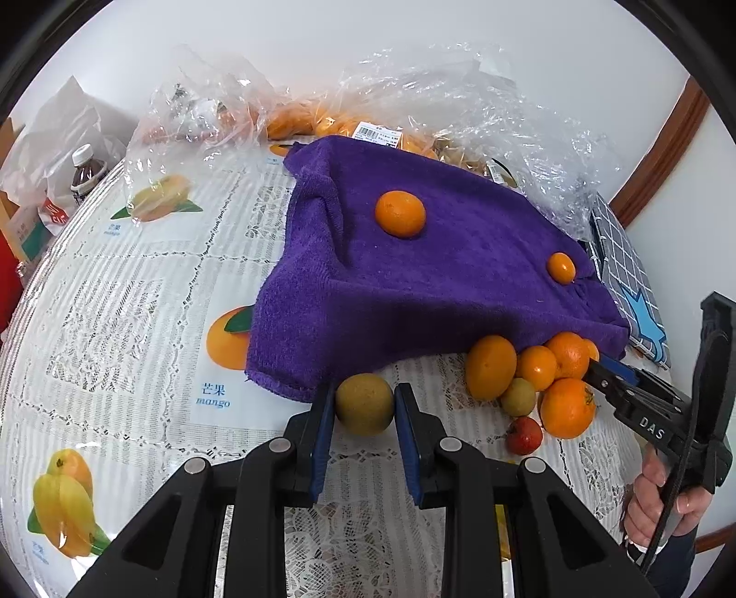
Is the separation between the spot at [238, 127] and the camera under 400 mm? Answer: yes
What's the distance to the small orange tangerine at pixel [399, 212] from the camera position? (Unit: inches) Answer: 7.8 in
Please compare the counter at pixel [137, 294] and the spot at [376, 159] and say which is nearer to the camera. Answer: the counter at pixel [137, 294]
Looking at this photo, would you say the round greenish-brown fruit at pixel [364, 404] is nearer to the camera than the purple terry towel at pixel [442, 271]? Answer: yes
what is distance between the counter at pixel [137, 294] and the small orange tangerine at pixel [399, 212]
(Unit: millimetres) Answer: 190 mm
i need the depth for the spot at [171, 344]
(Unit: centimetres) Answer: 12.6 cm
